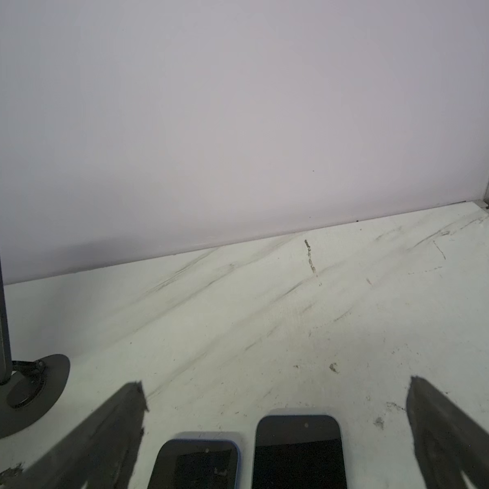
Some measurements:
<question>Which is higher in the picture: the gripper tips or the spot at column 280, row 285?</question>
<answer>the spot at column 280, row 285</answer>
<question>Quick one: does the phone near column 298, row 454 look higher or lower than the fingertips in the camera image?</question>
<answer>lower</answer>
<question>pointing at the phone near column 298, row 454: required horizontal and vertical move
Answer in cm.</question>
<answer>right: 2.3 centimeters and down: 15.0 centimeters</answer>
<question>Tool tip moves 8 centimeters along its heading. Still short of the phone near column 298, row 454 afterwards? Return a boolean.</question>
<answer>false</answer>
